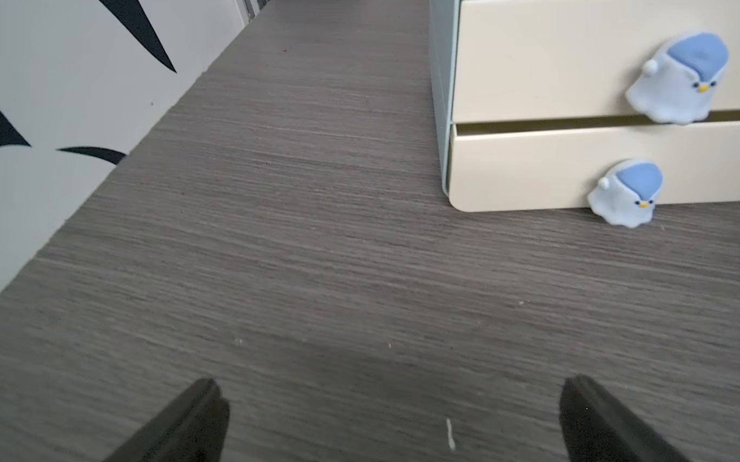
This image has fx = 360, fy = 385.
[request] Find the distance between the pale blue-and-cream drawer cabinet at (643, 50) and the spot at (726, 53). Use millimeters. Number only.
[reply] 26
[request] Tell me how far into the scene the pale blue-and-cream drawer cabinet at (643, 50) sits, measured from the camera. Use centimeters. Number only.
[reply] 12.8
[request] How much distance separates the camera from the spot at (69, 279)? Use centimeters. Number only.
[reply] 21.5
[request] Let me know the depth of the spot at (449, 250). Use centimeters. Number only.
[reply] 19.4
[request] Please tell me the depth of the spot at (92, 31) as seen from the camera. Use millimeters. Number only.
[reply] 291
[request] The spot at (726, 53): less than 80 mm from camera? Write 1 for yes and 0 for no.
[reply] 0
